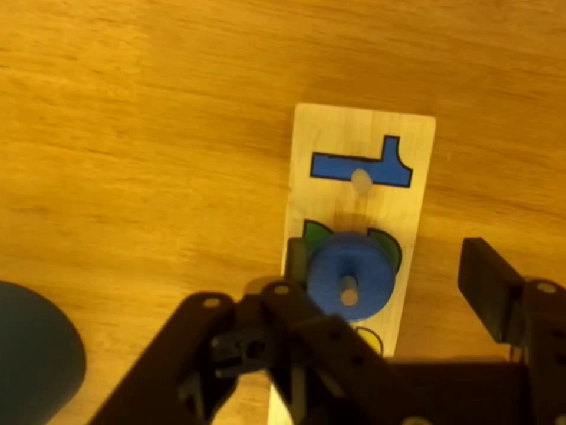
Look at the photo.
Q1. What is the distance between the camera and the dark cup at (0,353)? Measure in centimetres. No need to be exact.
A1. ~18 cm

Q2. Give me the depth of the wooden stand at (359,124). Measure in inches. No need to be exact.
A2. ~7 in

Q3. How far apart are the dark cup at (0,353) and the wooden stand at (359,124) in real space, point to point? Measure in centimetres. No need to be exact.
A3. ~17 cm

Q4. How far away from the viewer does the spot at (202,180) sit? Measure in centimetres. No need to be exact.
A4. ~19 cm

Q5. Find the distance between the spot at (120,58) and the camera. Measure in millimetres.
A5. ~175 mm

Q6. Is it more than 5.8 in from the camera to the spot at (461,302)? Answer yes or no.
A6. yes

